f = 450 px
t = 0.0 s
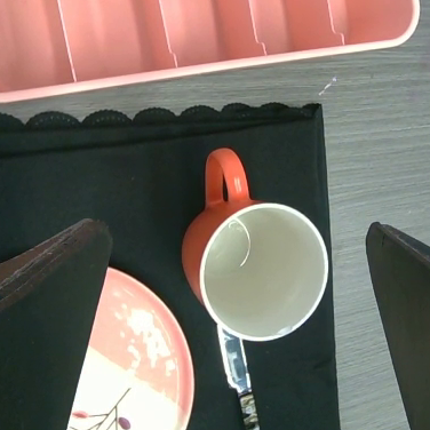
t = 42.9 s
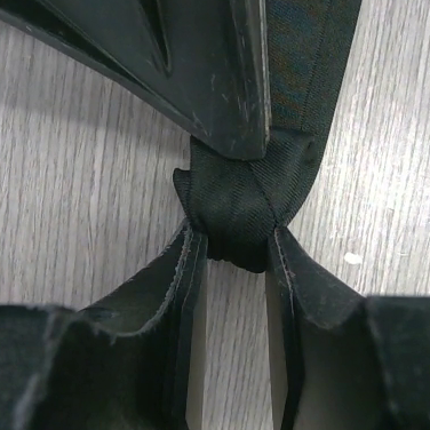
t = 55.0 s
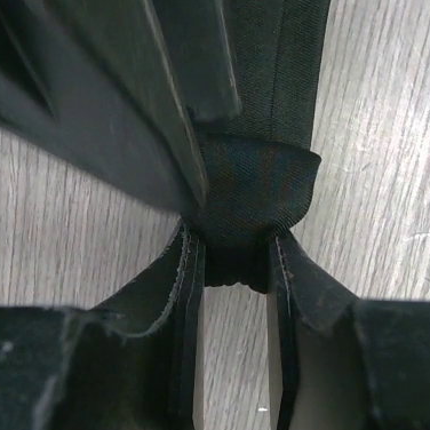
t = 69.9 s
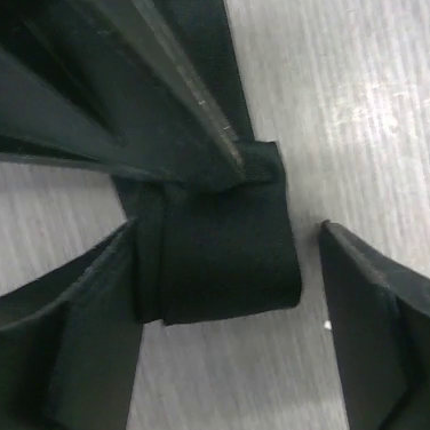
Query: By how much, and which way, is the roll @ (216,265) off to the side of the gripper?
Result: Left: 0.006 m
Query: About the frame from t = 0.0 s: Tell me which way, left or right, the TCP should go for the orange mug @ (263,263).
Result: Right
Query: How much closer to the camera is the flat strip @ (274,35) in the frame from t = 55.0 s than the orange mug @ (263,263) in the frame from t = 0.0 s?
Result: 0.203 m
